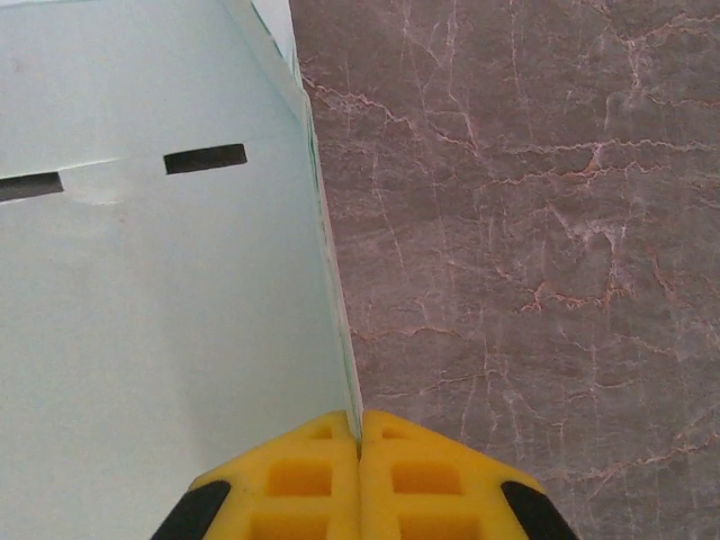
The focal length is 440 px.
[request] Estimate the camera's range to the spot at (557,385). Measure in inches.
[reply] It's about 6.2 in away.
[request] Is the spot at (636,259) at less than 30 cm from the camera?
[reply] yep
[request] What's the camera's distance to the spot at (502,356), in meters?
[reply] About 0.151 m.
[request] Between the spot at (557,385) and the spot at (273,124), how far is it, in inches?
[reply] Somewhere around 5.1 in.
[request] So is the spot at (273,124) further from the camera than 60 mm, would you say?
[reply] yep
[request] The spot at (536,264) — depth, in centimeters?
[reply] Roughly 15.5 cm.
